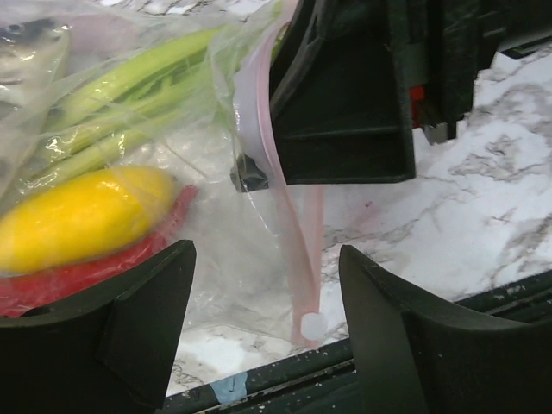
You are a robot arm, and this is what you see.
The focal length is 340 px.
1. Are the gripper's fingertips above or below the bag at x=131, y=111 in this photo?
below
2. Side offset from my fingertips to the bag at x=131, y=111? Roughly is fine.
left: 10 cm
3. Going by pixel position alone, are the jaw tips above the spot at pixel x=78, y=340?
yes
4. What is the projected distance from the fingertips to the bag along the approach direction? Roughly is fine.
13 cm
